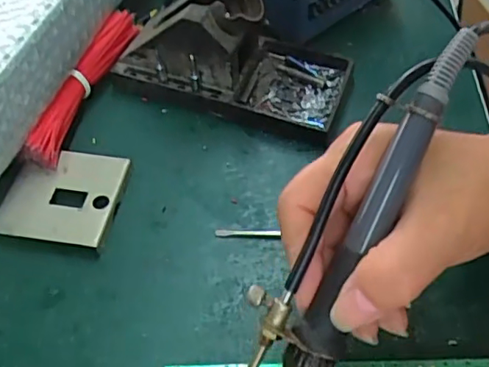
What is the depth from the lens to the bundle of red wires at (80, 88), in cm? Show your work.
Opposite edges: (128, 11), (35, 162)
True size across the line of sight ≈ 12.1 cm
Apparent size = √((128 − 35)² + (162 − 11)²) = 177 px
Focal length ≈ 560 px
Distance from the camera = focal length × true size ÷ apparent size = 560 × 12.1 ÷ 177 = 38.3 cm
